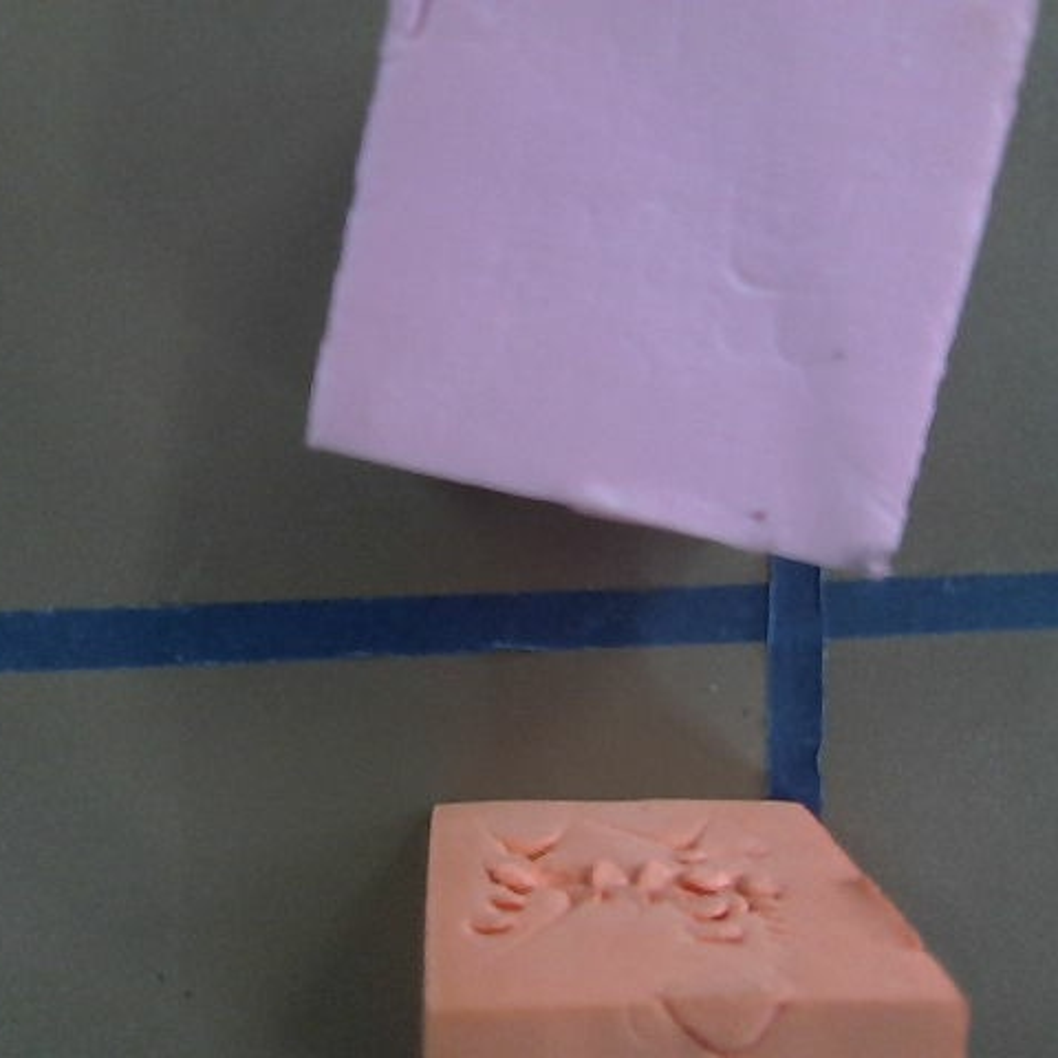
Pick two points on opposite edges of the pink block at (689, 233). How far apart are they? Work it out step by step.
Actual span ≈ 6.1 cm
Edge pixels: (361, 166), (965, 290)
Apparent span = √((965 - 361)² + (290 - 166)²) = 617 px
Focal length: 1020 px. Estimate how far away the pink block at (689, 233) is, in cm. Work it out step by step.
Distance from the camera = focal length · actual span / apparent span = 1020 · 6.1 / 617 = 10.1 cm
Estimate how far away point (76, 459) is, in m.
0.155
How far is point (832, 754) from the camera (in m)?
0.172
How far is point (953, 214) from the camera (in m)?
0.102
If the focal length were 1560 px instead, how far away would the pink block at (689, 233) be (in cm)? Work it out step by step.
Distance from the camera = focal length · actual span / apparent span = 1560 · 6.1 / 617 = 15.4 cm
